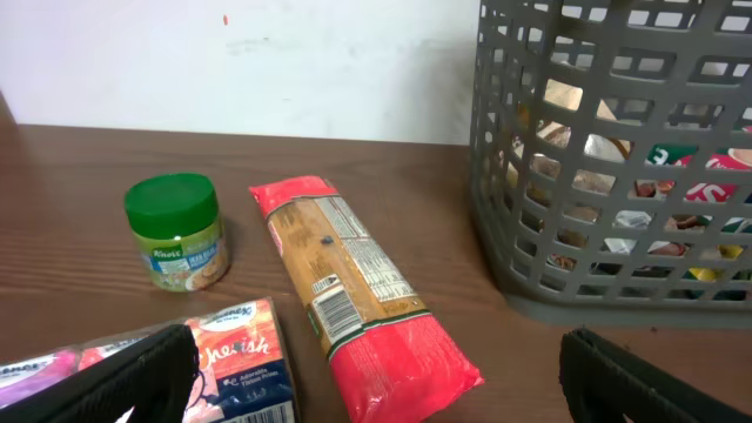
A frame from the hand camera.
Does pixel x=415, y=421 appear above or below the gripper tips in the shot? below
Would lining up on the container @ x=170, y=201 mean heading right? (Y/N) N
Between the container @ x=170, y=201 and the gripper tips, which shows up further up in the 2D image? the container @ x=170, y=201
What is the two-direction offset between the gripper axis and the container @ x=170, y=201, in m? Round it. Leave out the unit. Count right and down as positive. [-0.16, +0.05]
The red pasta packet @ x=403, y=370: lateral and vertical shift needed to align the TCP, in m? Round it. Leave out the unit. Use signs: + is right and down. [+0.02, +0.12]
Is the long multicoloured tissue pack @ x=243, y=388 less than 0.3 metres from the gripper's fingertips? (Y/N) Y
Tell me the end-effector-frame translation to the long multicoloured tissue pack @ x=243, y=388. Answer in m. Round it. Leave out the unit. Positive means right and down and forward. [-0.07, +0.10, +0.07]
